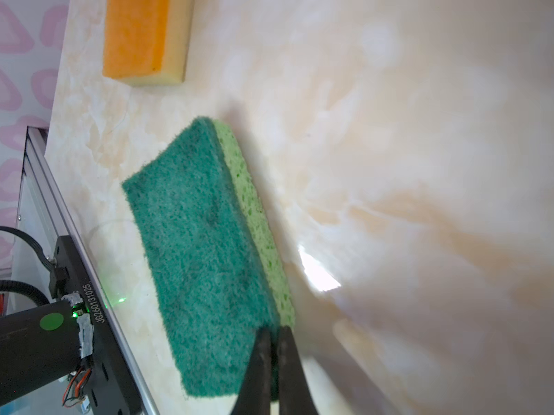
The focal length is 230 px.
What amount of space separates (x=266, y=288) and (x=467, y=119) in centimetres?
8.8

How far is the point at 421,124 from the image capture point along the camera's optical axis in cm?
8.0

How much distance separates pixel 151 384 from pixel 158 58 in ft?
0.706

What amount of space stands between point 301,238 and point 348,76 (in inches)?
2.55

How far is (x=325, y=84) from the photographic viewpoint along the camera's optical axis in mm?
97

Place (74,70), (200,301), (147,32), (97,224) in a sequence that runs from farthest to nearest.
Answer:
(74,70)
(97,224)
(147,32)
(200,301)

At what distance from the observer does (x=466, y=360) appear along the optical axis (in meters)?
0.074

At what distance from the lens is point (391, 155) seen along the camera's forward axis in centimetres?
8.5

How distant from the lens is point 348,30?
0.301 ft

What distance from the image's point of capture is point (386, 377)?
87 millimetres

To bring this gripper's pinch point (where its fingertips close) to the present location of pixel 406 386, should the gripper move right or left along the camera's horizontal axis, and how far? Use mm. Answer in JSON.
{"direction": "right", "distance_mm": 49}

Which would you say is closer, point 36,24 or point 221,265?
point 221,265

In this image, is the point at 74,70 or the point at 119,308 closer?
the point at 119,308

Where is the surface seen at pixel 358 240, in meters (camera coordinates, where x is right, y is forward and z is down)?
(0.032, 0.091, 0.012)

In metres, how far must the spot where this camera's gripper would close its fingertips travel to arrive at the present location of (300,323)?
0.018

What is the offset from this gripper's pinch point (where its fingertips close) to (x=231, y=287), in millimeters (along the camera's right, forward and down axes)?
(-17, 7, -18)

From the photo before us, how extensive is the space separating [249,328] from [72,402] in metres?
0.255

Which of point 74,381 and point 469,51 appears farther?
point 74,381

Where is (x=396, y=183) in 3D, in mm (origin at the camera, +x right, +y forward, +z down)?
(42, 84, -8)

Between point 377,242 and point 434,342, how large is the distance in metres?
0.035

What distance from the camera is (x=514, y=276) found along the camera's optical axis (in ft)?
0.224

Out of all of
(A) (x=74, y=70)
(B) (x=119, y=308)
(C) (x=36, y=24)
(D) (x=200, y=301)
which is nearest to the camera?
(D) (x=200, y=301)

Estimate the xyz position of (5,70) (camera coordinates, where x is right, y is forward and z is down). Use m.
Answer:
(-0.367, 0.307, -0.173)

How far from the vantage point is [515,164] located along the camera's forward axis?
68 millimetres

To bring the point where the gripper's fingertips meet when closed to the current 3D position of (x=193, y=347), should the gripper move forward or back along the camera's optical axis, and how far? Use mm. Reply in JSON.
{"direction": "forward", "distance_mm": 20}

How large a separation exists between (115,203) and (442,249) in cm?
23.4

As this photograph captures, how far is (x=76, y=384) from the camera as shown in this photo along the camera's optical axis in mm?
213
